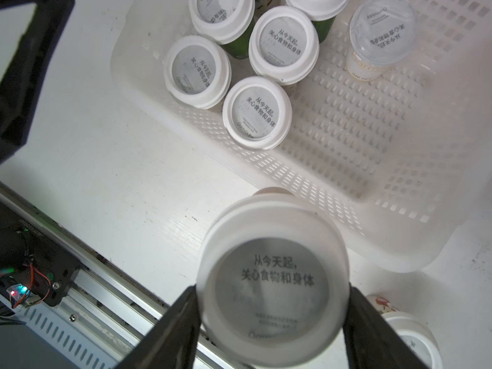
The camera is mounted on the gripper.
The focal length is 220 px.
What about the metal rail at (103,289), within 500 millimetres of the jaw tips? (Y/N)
Y

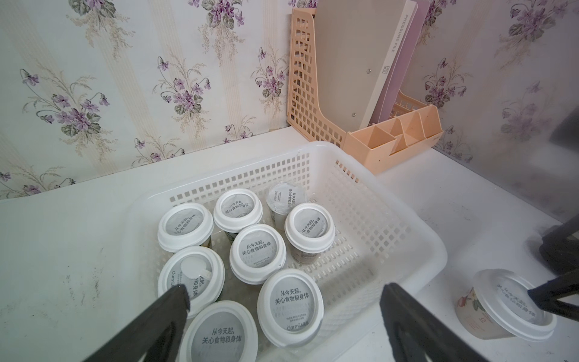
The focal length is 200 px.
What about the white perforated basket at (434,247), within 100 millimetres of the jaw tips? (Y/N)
N

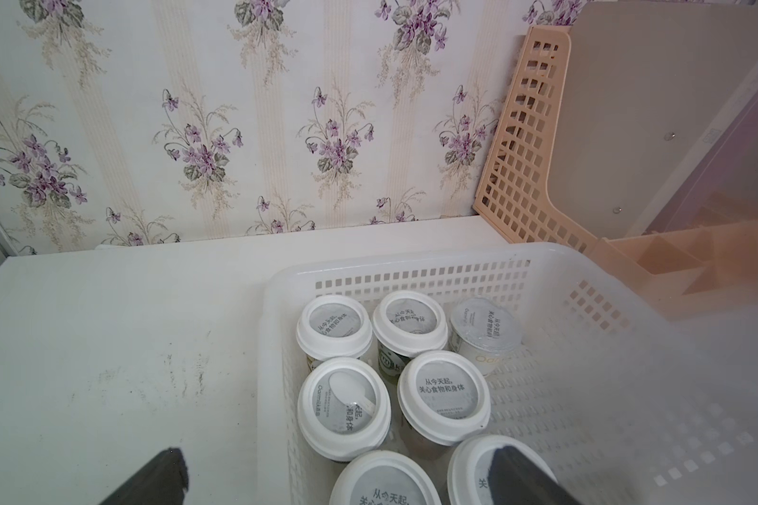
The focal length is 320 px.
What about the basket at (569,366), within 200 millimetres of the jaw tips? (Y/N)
N

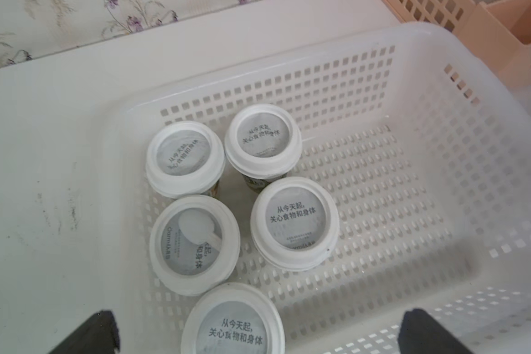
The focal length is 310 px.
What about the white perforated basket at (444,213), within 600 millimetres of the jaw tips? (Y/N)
Y

